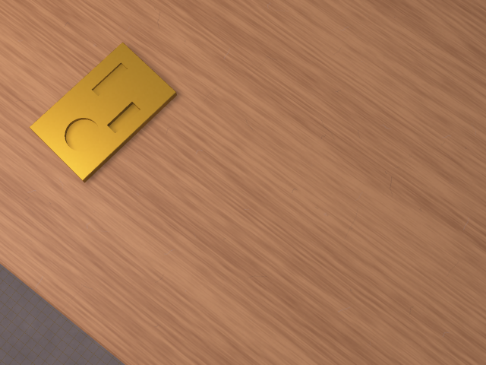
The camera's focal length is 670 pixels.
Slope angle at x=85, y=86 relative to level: 0 deg
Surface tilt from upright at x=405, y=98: 90 deg
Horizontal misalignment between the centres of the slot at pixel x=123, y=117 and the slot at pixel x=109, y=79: 4.5 centimeters
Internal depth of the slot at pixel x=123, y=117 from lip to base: 0.7 centimeters
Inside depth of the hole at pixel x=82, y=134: 0.6 centimeters
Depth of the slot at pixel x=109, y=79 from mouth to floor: 0.3 centimeters
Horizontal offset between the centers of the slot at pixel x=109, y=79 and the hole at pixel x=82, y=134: 6.6 centimeters
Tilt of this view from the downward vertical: 13 deg
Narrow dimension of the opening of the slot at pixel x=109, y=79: 1.0 centimeters
